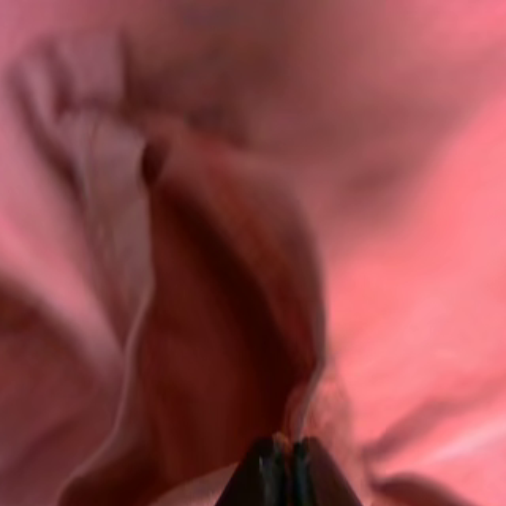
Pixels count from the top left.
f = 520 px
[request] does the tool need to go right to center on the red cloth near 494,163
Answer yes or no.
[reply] Yes.
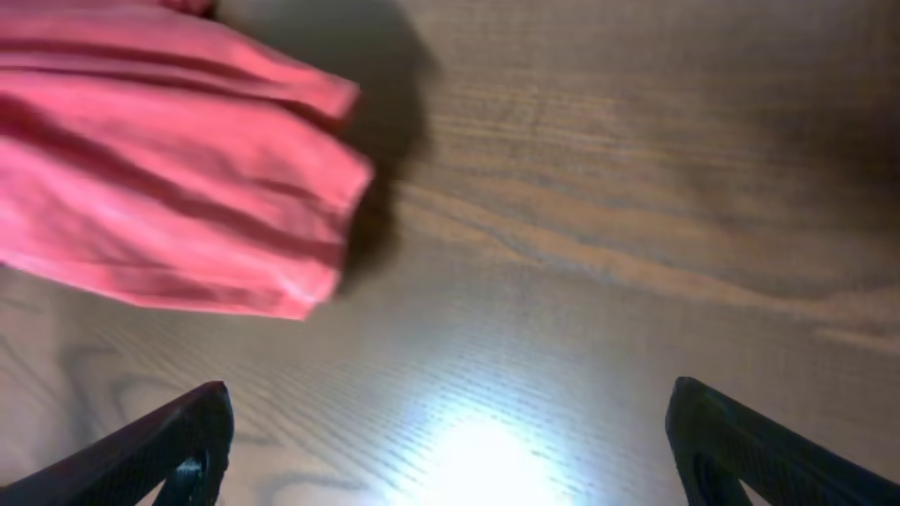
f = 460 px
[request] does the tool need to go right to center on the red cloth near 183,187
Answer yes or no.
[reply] No.
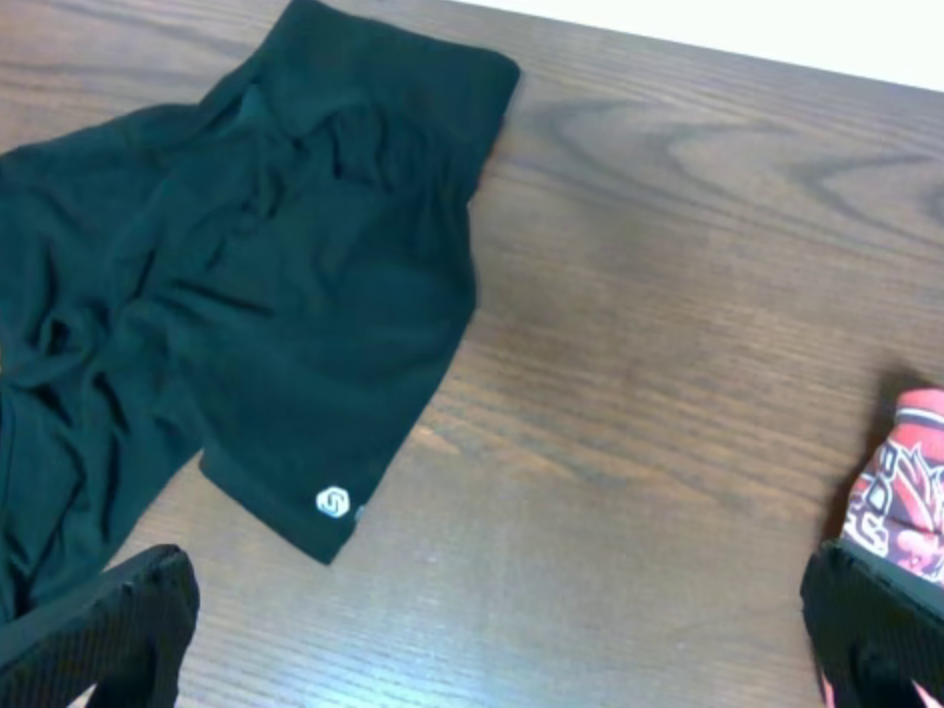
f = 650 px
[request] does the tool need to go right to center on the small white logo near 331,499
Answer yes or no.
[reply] No.
